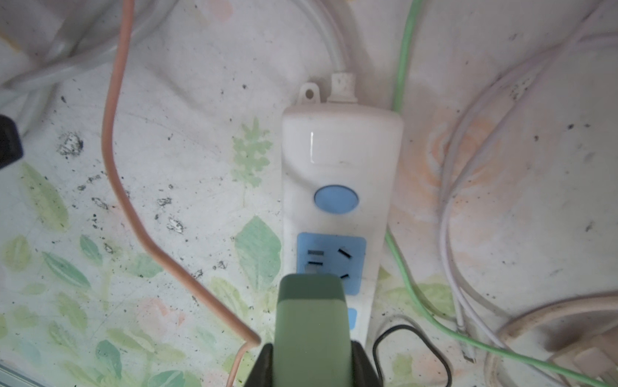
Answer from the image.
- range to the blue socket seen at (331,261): 12.5 cm
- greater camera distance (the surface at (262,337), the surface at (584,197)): The surface at (262,337)
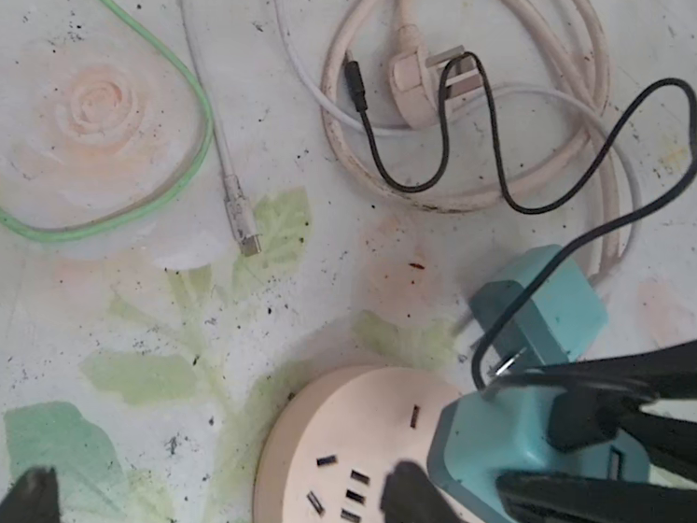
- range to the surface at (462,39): 34.8 cm
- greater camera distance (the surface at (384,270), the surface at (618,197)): The surface at (618,197)
